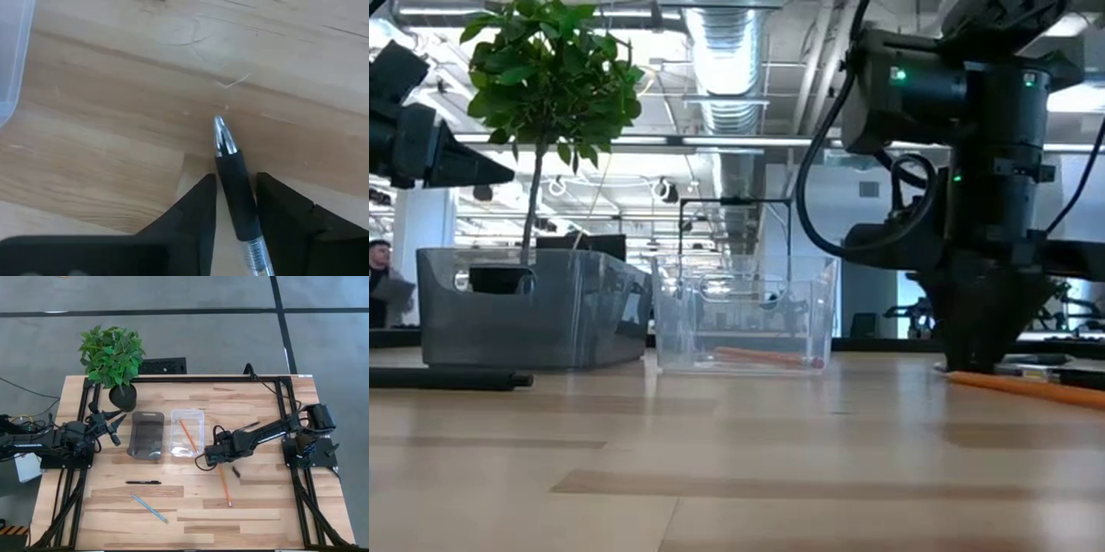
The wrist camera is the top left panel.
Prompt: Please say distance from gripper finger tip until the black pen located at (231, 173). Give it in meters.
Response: 0.009 m

